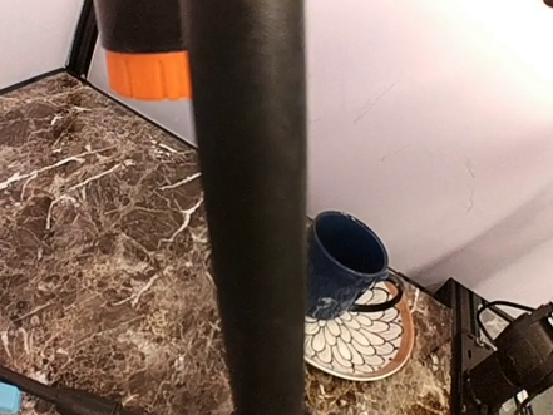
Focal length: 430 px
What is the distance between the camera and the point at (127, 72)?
0.075 meters
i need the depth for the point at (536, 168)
0.534 meters
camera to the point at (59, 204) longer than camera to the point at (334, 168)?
no
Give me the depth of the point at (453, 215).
0.608 meters
